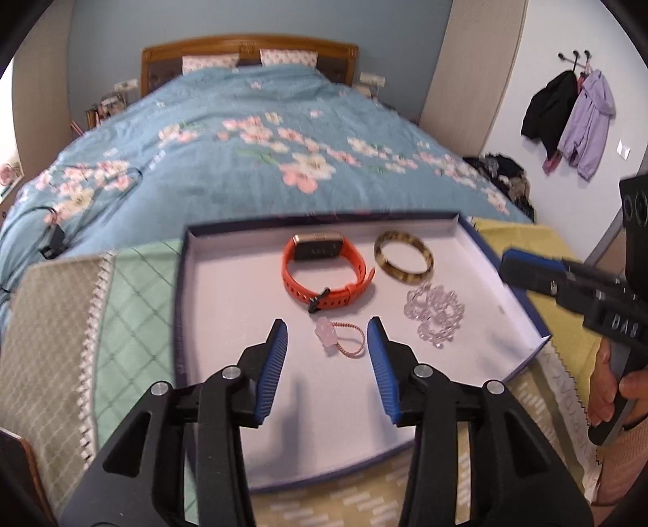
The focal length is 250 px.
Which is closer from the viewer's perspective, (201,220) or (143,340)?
(143,340)

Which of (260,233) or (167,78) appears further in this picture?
(167,78)

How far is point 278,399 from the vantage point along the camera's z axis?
130mm

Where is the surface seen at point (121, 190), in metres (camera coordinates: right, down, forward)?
(-0.477, -0.165, 0.415)

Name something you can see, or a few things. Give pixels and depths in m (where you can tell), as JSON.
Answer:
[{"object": "orange watch", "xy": [324, 272], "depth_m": 0.205}, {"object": "tortoiseshell bangle", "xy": [403, 256]}, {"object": "thin cord", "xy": [338, 341]}, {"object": "shallow white box tray", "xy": [227, 308], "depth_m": 0.166}, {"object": "clear bead bracelet", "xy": [435, 314]}]

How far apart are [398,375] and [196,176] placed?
0.415 m

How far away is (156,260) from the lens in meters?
0.180

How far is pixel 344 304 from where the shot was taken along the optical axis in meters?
0.183

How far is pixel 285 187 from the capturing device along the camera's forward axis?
0.394 meters

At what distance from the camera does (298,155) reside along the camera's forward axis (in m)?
0.486

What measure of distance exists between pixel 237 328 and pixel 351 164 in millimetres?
488

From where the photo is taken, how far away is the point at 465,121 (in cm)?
165.0

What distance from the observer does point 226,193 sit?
36.0 centimetres

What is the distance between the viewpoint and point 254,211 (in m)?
0.369

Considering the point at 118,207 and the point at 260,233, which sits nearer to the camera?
the point at 260,233

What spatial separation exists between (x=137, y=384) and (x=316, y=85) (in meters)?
1.717

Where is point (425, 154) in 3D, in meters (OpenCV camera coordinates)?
(0.356, -0.387, 0.797)

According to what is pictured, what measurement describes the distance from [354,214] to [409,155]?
666 mm
